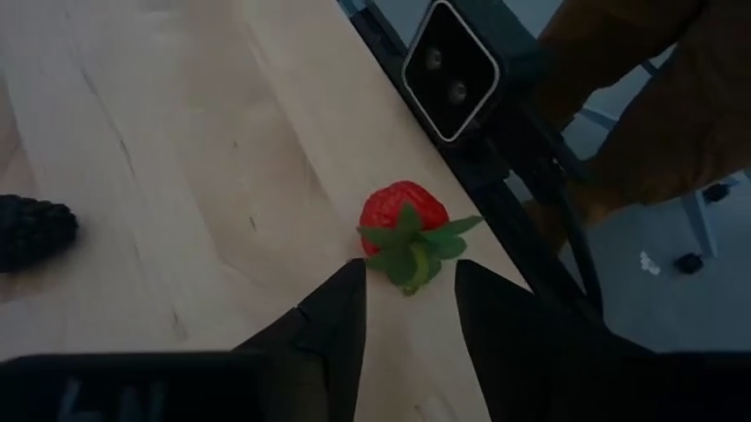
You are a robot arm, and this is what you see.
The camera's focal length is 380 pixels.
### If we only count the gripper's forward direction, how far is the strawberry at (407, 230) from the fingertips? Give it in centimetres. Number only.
1.7

